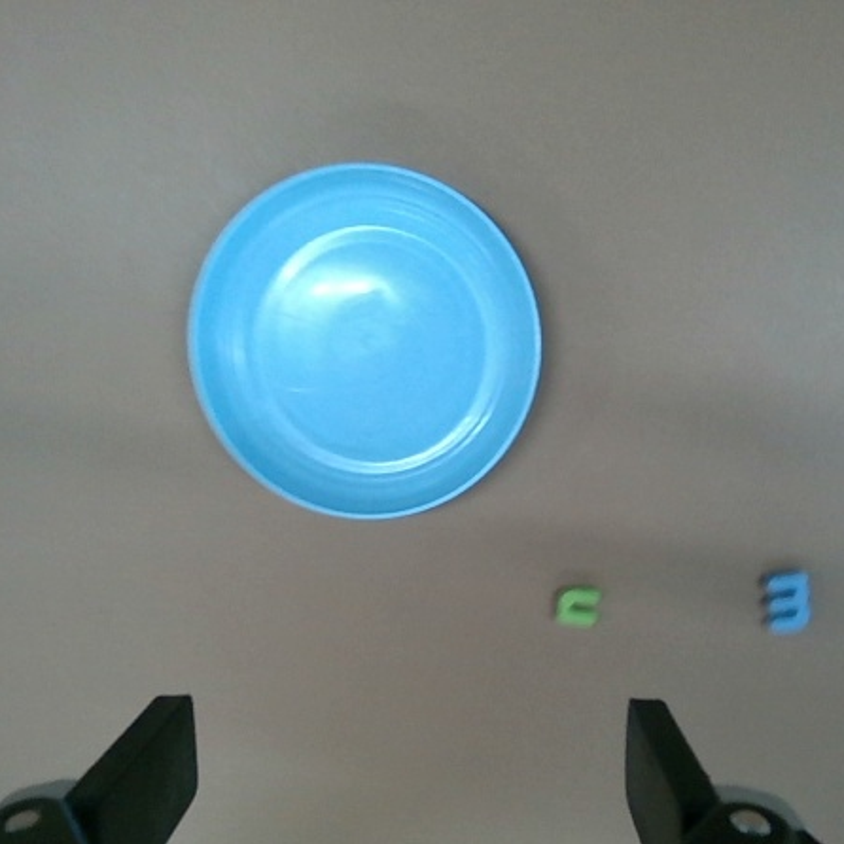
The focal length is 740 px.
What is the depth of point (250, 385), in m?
0.437
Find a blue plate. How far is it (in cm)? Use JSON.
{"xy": [364, 341], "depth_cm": 43.2}
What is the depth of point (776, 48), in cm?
39.8
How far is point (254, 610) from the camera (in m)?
0.480
